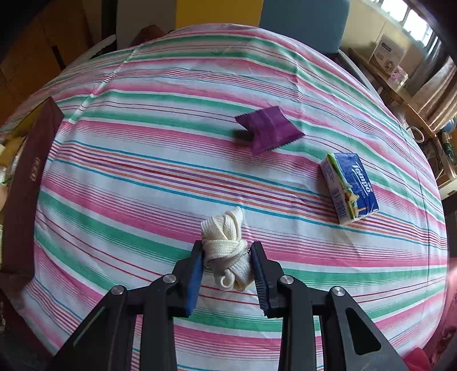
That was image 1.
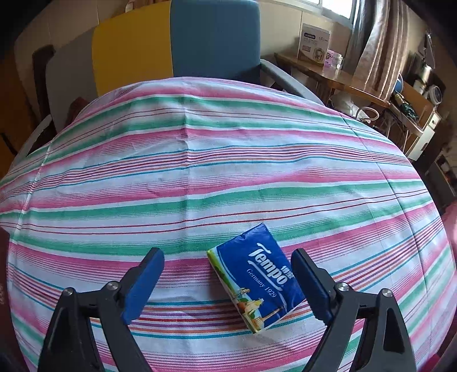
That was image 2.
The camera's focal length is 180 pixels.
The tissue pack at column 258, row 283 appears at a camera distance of 11.3 cm.
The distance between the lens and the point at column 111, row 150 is 21.3 cm.
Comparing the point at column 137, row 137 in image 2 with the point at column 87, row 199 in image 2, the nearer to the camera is the point at column 87, row 199 in image 2.
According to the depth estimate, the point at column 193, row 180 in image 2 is 19.5 cm from the camera.
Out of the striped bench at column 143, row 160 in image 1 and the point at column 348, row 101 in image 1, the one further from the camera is the point at column 348, row 101 in image 1.
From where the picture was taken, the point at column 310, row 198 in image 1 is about 16.2 cm away.
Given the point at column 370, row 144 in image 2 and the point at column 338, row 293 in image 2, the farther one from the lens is the point at column 370, row 144 in image 2.
